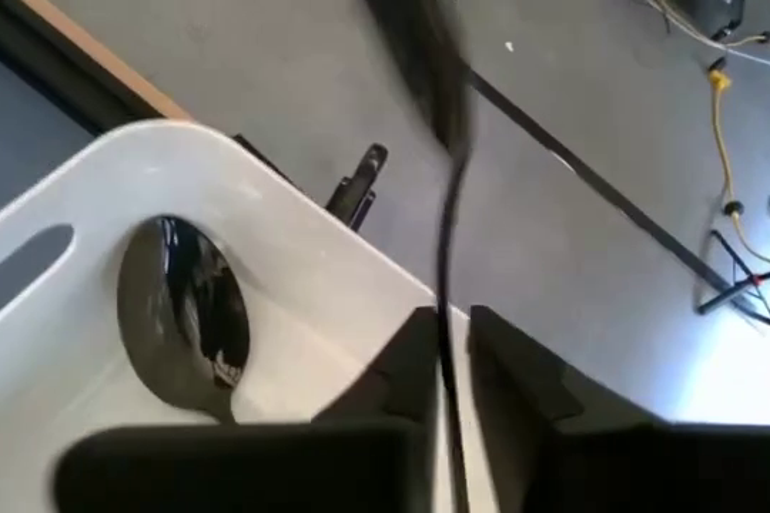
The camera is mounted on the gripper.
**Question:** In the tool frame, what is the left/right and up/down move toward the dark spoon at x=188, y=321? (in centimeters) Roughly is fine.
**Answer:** Shift 8 centimeters to the left and 2 centimeters down.

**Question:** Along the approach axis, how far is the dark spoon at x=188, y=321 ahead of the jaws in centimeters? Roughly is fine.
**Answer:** Estimated 5 centimeters.

